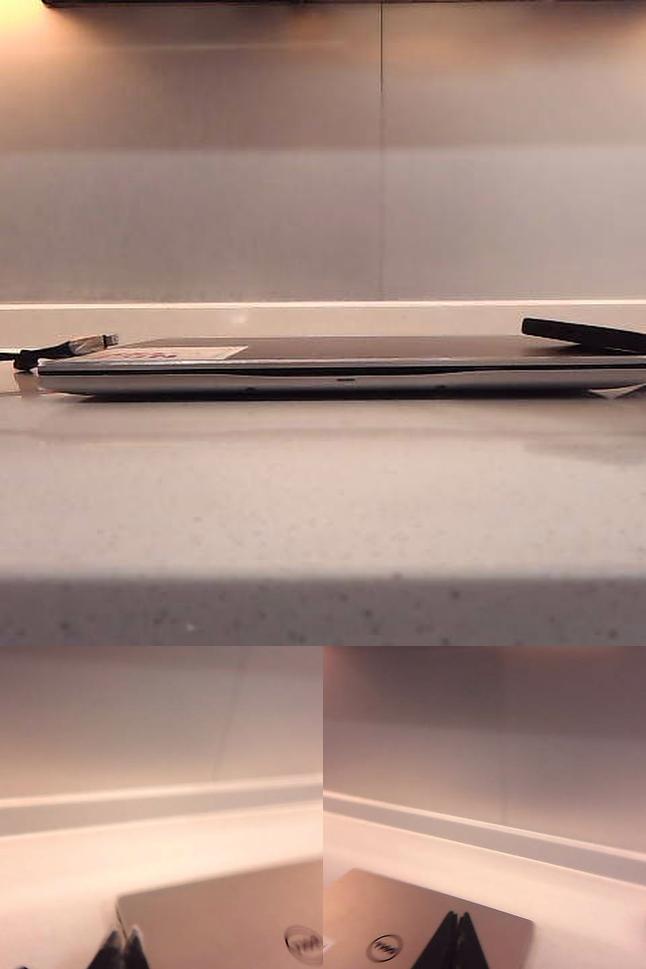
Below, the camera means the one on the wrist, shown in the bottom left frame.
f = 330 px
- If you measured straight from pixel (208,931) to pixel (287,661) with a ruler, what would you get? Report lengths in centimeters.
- 39.6 cm
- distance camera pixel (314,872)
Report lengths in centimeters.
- 43.3 cm
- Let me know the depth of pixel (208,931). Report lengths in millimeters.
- 329 mm
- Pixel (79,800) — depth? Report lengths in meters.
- 0.475 m
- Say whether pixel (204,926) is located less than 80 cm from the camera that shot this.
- Yes
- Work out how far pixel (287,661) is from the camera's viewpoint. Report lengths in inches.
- 19.3 in
